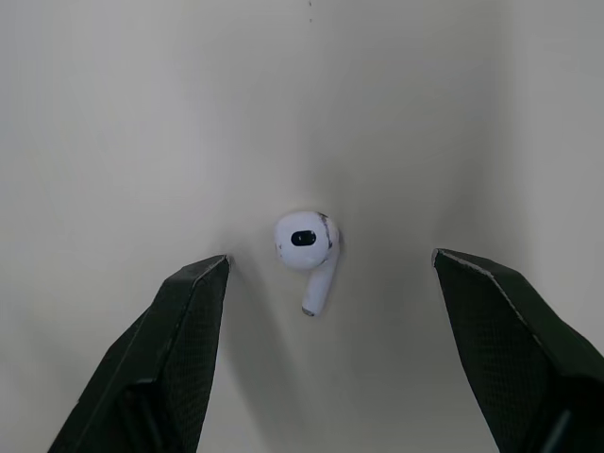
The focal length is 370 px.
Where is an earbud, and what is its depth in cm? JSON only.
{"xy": [305, 238], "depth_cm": 10.3}
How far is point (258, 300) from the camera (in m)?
0.116
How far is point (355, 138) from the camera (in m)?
0.101
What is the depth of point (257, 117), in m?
0.099
